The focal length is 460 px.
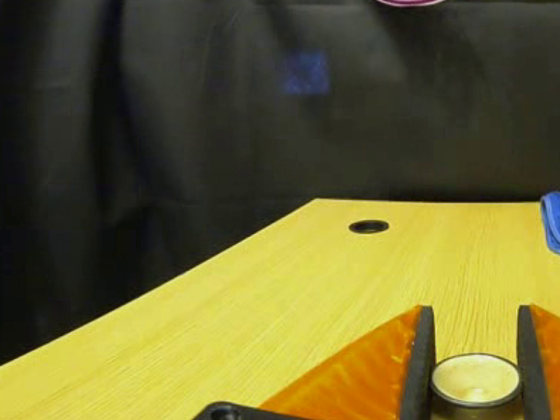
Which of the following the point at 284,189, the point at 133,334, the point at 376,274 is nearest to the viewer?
the point at 133,334

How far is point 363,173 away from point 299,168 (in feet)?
0.36

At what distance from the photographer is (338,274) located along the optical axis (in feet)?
1.54

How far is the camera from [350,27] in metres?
0.68

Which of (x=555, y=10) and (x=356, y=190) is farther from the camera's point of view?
(x=356, y=190)

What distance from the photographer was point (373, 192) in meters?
0.76

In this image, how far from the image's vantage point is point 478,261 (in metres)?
0.46

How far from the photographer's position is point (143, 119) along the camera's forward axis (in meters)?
0.68

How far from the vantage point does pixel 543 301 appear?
34.2 centimetres

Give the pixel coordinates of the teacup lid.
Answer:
(475, 379)

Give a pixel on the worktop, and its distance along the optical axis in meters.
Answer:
[253, 318], 0.380 meters

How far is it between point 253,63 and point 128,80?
216mm

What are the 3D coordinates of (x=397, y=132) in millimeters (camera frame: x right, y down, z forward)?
(187, -140, 697)

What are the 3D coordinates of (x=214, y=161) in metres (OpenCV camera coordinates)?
(-0.108, -0.083, 0.737)

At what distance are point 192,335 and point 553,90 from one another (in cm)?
58.9

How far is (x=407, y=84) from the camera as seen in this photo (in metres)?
0.66

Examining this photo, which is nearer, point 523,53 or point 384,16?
point 523,53

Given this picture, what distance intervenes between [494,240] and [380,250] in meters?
0.14

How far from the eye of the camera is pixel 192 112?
0.70m
